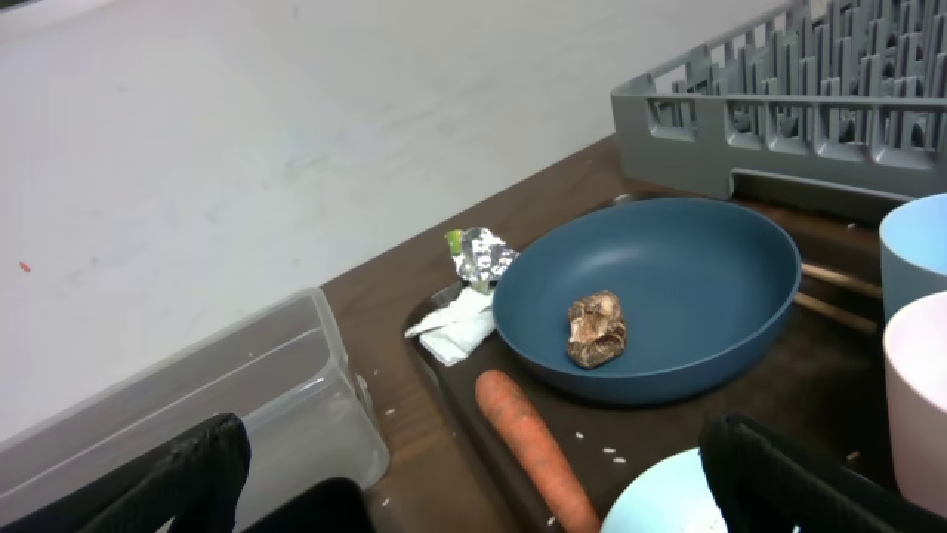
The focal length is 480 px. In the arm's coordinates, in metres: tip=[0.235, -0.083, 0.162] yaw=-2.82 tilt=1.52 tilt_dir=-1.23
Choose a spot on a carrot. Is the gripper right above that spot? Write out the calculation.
Carrot: pixel (505, 404)
Spot straight below the gripper: below the picture
Gap right in the picture ≈ -0.027 m
Gap up in the picture ≈ 0.149 m
Picture right, in the arm's axes = (cos(yaw), sin(yaw)) = (cos(-2.82), sin(-2.82)) = (-0.949, -0.316)
Picture up, in the arm's axes = (-sin(yaw), cos(yaw)) = (0.316, -0.949)
Move = gap right * picture right + gap up * picture up = -0.027 * (-0.949, -0.316) + 0.149 * (0.316, -0.949) = (0.073, -0.133) m
Goal = tip + move = (0.235, -0.083) + (0.073, -0.133) = (0.308, -0.216) m
Length of the move = sqrt(0.073^2 + (-0.133)^2) = 0.152 m
Lined up (within 0.02 m)? 0.152 >= 0.02, so no
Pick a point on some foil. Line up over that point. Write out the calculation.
Foil: pixel (481, 253)
Spot straight below the gripper: below the picture
Gap right in the picture ≈ -0.040 m
Gap up in the picture ≈ 0.345 m
Picture right, in the arm's axes = (cos(yaw), sin(yaw)) = (cos(-2.82), sin(-2.82)) = (-0.949, -0.316)
Picture up, in the arm's axes = (-sin(yaw), cos(yaw)) = (0.316, -0.949)
Move = gap right * picture right + gap up * picture up = -0.040 * (-0.949, -0.316) + 0.345 * (0.316, -0.949) = (0.147, -0.315) m
Goal = tip + move = (0.235, -0.083) + (0.147, -0.315) = (0.382, -0.398) m
Length of the move = sqrt(0.147^2 + (-0.315)^2) = 0.348 m
Lined up to begin with (within 0.02 m)? 0.348 >= 0.02, so no
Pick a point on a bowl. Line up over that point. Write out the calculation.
Bowl: pixel (691, 258)
Spot straight below the gripper: below the picture
Gap right in the picture ≈ 0.130 m
Gap up in the picture ≈ 0.269 m
Picture right, in the arm's axes = (cos(yaw), sin(yaw)) = (cos(-2.82), sin(-2.82)) = (-0.949, -0.316)
Picture up, in the arm's axes = (-sin(yaw), cos(yaw)) = (0.316, -0.949)
Move = gap right * picture right + gap up * picture up = 0.130 * (-0.949, -0.316) + 0.269 * (0.316, -0.949) = (-0.038, -0.296) m
Goal = tip + move = (0.235, -0.083) + (-0.038, -0.296) = (0.197, -0.379) m
Length of the move = sqrt((-0.038)^2 + (-0.296)^2) = 0.298 m
Lined up to begin with (within 0.02 m)? 0.298 >= 0.02, so no
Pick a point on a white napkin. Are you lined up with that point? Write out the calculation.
White napkin: pixel (455, 327)
Spot straight below the gripper: below the picture
Gap right in the picture ≈ -0.069 m
Gap up in the picture ≈ 0.261 m
Picture right, in the arm's axes = (cos(yaw), sin(yaw)) = (cos(-2.82), sin(-2.82)) = (-0.949, -0.316)
Picture up, in the arm's axes = (-sin(yaw), cos(yaw)) = (0.316, -0.949)
Move = gap right * picture right + gap up * picture up = -0.069 * (-0.949, -0.316) + 0.261 * (0.316, -0.949) = (0.148, -0.226) m
Goal = tip + move = (0.235, -0.083) + (0.148, -0.226) = (0.383, -0.309) m
Length of the move = sqrt(0.148^2 + (-0.226)^2) = 0.270 m
Lined up (within 0.02 m)? 0.270 >= 0.02, so no
